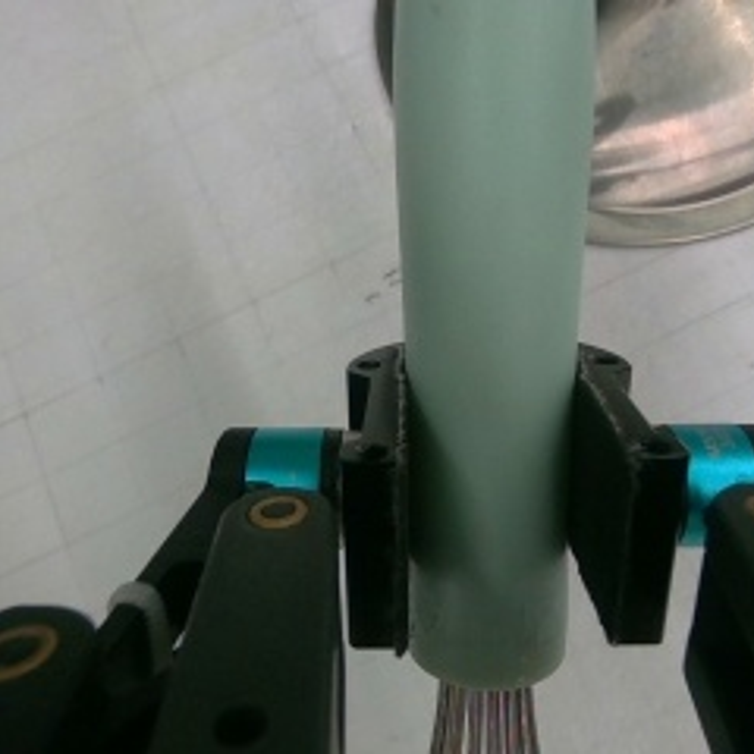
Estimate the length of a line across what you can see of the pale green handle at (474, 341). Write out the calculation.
Real size ~ 2.2 cm
Edge pixels: (407, 340), (577, 345)
Apparent size = sqrt((577 - 407)**2 + (345 - 340)**2) = 170 px
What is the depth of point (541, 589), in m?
0.094
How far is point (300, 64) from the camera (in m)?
0.201
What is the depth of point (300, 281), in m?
0.186
